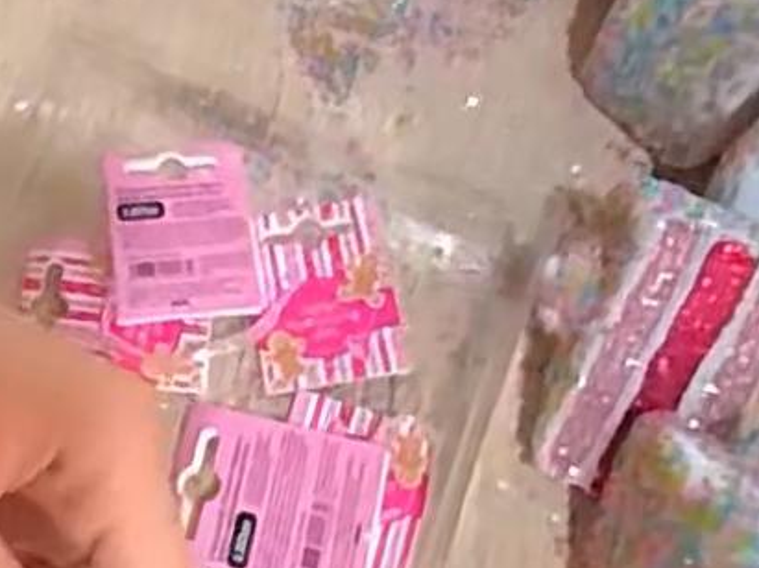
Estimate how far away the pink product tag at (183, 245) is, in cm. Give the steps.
Opposite edges: (190, 147), (190, 325)
Actual size: about 5.6 cm
Size in the image = 325 - 147 = 178 px
Focal length: about 1160 px
Depth = focal length * actual size / size in the image = 1160 * 5.6 / 178 = 36.5 cm
